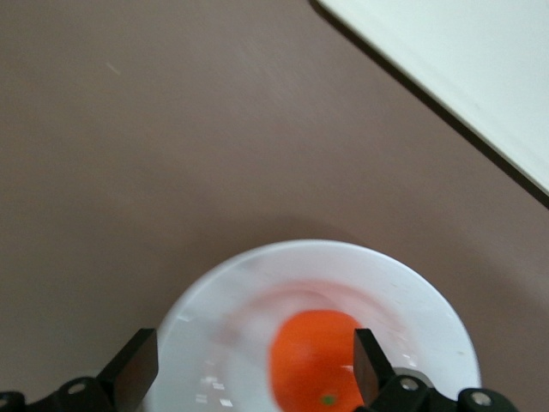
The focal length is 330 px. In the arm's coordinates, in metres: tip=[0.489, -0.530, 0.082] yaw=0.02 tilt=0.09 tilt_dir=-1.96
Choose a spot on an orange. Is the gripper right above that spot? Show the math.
Orange: at (314, 359)
Spot straight below the gripper: (264, 287)
Offset right in the image ≈ 0.032 m
Offset up in the image ≈ -0.050 m
Image right, in the arm's axes = (cos(yaw), sin(yaw)) = (cos(0.02), sin(0.02)) = (1.000, 0.020)
Image up, in the arm's axes = (-sin(yaw), cos(yaw)) = (-0.020, 1.000)
Move = offset right * image right + offset up * image up = 0.032 * (1.000, 0.020) + (-0.050) * (-0.020, 1.000) = (0.033, -0.049) m
New position = tip + move = (0.489, -0.530) + (0.033, -0.049) = (0.522, -0.579) m
Length of the move = sqrt(0.033^2 + (-0.049)^2) = 0.059 m
Lined up (within 0.02 m)? 0.059 >= 0.02, so no
